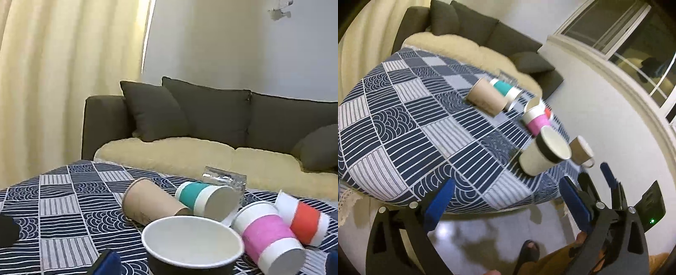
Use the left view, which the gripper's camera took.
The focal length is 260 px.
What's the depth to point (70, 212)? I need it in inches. 15.6 in
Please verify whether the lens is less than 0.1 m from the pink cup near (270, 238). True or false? false
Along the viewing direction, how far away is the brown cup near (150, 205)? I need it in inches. 13.7 in
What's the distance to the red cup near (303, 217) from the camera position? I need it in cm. 31.9 cm
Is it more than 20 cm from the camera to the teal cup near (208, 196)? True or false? true
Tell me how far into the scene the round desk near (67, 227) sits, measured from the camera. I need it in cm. 34.5 cm
